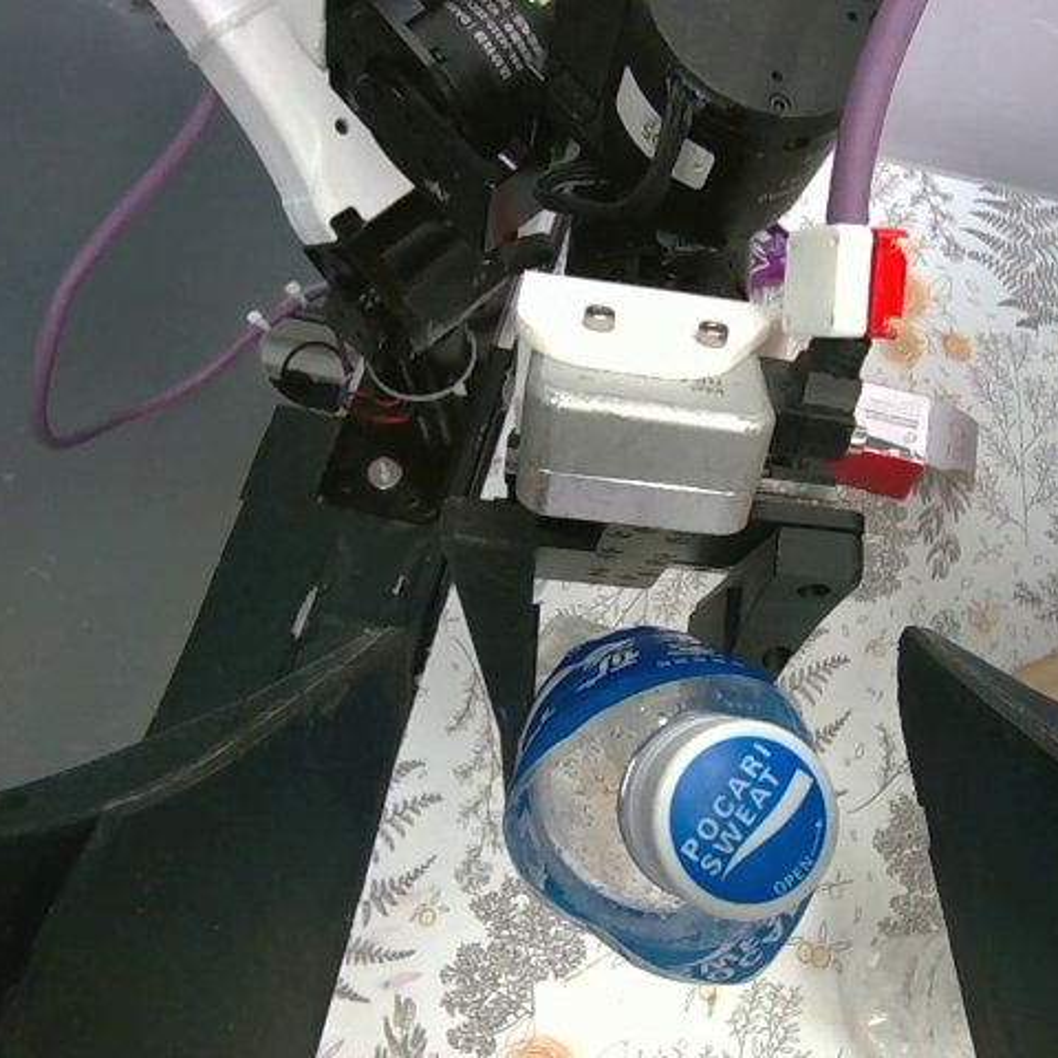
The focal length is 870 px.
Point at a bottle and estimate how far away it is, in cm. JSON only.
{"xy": [671, 799], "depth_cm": 12.6}
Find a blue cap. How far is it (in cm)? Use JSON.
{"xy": [730, 816], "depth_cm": 12.7}
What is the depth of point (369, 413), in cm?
51.1
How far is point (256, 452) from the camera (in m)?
0.503
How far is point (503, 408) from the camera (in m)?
0.530
